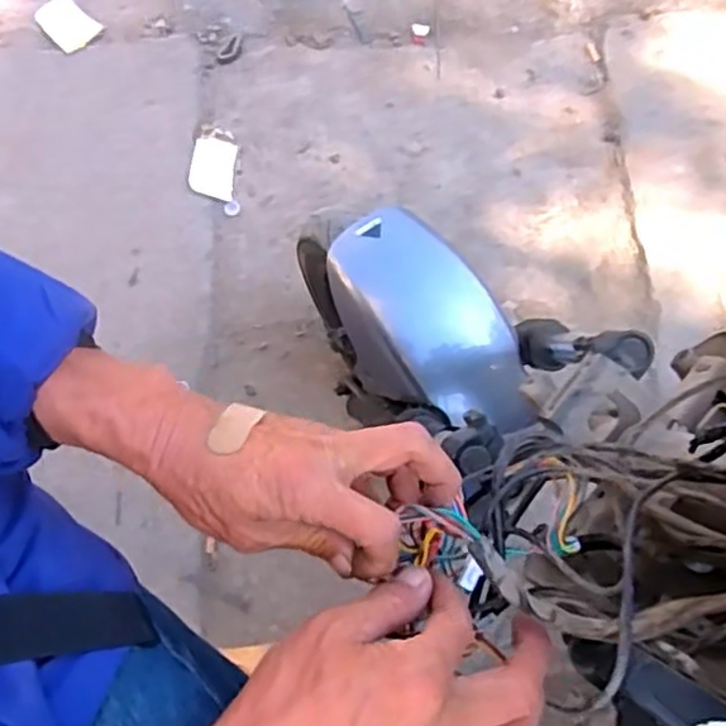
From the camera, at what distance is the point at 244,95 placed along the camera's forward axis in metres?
1.165

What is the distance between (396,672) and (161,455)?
0.156 meters

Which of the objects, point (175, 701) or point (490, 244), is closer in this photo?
point (175, 701)

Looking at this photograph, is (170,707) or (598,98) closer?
(170,707)

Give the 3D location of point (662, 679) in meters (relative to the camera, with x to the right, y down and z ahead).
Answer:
(0.253, 0.270, 0.671)

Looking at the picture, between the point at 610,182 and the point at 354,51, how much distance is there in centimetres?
43.8

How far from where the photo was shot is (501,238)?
1.140m

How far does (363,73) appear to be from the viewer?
1191 mm

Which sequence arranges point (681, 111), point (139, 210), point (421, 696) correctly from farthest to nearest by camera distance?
1. point (681, 111)
2. point (139, 210)
3. point (421, 696)

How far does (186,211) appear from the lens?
3.588 feet

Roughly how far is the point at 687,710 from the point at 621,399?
0.347 meters

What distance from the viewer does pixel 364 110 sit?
3.839ft

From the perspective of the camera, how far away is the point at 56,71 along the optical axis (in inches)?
44.18

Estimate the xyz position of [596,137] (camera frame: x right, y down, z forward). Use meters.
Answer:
(0.349, -0.340, 1.195)

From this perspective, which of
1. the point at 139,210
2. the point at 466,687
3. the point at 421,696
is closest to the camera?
the point at 421,696

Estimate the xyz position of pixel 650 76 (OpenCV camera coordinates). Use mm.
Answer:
(439, -440, 1223)

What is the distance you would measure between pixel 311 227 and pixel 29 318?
19.08 inches

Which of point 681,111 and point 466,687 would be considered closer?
point 466,687

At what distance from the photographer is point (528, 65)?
1221 millimetres

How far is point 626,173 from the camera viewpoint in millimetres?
1177

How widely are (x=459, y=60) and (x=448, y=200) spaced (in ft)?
0.802

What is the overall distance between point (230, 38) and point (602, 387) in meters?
0.945

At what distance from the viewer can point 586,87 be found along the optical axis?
121.8 centimetres
